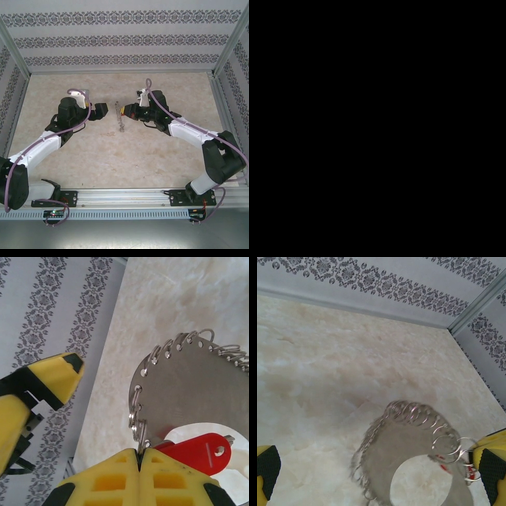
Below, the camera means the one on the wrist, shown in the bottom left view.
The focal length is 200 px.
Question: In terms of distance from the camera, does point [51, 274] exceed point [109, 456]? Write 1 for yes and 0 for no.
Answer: 1

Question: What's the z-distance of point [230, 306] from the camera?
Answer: about 27.5 centimeters

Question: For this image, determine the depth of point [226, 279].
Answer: about 29.2 centimeters

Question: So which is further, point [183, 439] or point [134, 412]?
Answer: point [183, 439]

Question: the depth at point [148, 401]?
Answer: about 10.7 centimeters

